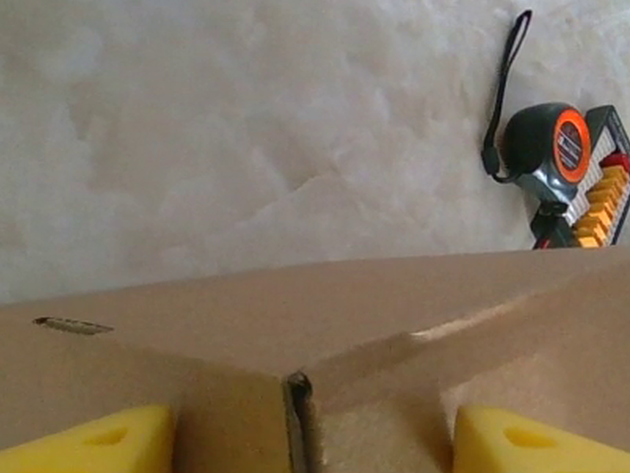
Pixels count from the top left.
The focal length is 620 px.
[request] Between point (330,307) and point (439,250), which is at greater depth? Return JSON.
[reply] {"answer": "point (439,250)"}
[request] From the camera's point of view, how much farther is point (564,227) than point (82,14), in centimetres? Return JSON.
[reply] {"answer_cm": 18.1}
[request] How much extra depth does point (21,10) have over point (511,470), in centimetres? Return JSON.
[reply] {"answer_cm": 13.2}
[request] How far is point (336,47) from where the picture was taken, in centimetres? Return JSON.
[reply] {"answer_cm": 30.2}
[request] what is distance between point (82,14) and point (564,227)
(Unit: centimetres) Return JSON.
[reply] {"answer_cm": 31.4}
